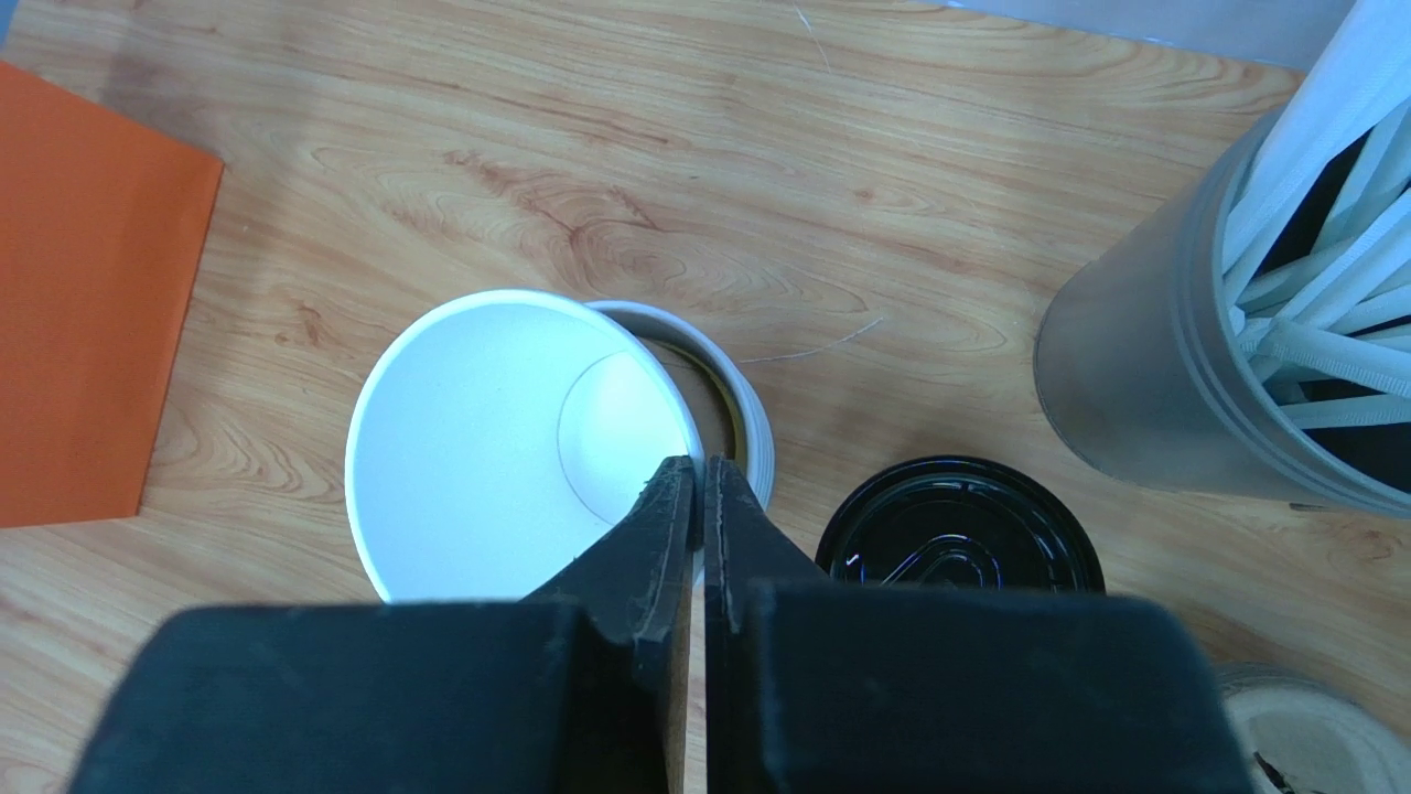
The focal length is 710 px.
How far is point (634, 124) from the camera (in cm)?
36.2
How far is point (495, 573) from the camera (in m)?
0.188
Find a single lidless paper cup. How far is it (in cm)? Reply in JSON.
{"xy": [481, 430], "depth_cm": 19.3}
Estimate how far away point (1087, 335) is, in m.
0.248
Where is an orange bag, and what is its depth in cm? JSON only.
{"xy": [82, 298], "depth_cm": 35.5}
